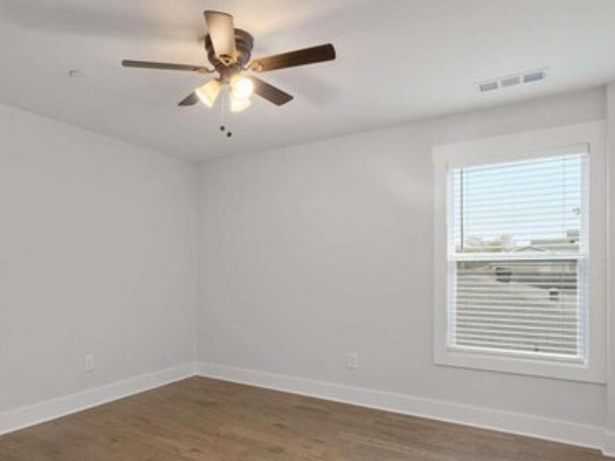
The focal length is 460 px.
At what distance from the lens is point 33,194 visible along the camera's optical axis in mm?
3486

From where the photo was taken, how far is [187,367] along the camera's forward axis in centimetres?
509

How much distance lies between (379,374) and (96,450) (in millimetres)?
2503

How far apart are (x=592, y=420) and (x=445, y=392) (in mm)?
962

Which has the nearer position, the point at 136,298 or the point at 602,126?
the point at 602,126

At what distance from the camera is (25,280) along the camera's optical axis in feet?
11.1

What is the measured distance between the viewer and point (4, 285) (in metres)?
3.21

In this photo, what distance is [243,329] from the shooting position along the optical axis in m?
4.99

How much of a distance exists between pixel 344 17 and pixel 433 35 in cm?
56

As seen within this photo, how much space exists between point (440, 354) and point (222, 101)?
2711mm

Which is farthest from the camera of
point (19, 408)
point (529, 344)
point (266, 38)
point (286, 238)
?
point (286, 238)

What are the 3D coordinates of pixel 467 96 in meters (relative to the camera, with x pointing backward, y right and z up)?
(-3.75, 1.12, 0.96)

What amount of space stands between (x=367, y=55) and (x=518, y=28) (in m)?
0.76

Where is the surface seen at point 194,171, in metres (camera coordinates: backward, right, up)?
(-5.37, -1.36, 0.69)

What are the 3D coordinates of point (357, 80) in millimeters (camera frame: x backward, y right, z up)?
(-3294, 300, 991)

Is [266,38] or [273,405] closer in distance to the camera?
[266,38]

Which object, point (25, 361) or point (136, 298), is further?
point (136, 298)

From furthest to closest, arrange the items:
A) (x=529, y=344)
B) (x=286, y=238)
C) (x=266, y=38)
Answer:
(x=286, y=238)
(x=529, y=344)
(x=266, y=38)

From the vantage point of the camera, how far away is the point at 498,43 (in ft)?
9.63

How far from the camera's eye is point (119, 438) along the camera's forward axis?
10.3 ft

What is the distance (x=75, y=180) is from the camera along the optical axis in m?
3.86

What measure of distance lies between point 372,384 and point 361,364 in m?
0.20

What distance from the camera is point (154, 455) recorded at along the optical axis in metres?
2.91
